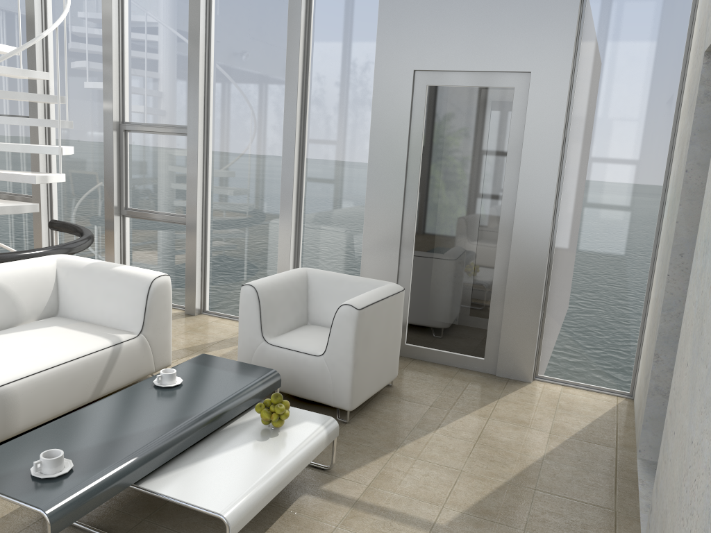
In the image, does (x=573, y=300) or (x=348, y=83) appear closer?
(x=573, y=300)

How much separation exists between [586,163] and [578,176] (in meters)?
0.10

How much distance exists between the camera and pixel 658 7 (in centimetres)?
378

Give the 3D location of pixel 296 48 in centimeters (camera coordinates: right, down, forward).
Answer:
(-45, -164, 464)

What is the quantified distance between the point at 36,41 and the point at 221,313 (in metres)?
2.51

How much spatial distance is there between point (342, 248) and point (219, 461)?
261 centimetres

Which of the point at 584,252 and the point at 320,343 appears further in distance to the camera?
the point at 584,252

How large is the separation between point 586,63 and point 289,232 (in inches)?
96.7

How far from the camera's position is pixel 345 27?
4.58 metres

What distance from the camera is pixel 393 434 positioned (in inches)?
135

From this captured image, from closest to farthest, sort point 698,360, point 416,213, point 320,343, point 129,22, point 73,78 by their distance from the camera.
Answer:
point 698,360 < point 320,343 < point 416,213 < point 129,22 < point 73,78

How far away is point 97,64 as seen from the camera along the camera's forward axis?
554cm

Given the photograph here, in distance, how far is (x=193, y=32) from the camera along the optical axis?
497 centimetres

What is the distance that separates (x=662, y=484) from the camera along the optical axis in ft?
7.29

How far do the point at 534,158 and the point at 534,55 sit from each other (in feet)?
2.17

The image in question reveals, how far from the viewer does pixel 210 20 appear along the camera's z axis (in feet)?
16.5

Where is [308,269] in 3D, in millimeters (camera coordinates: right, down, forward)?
(-319, 21, 4195)

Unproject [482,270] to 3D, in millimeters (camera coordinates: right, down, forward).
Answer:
(900, 27, 4373)

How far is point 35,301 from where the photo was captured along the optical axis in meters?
3.76

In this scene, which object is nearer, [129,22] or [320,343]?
[320,343]

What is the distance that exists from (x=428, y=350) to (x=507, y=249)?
3.17ft

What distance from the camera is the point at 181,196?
17.7 ft

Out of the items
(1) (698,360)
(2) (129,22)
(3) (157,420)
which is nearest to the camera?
(1) (698,360)
